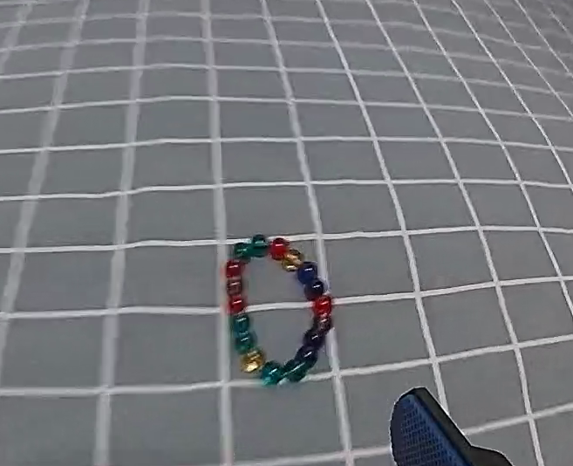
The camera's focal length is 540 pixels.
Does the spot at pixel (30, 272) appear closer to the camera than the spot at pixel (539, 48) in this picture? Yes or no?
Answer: yes
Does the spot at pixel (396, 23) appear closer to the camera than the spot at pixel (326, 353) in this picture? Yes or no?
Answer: no
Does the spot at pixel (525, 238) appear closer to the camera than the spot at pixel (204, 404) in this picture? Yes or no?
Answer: no
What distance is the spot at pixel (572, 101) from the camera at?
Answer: 0.421 m
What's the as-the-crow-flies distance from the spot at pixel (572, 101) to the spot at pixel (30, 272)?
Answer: 0.445 m
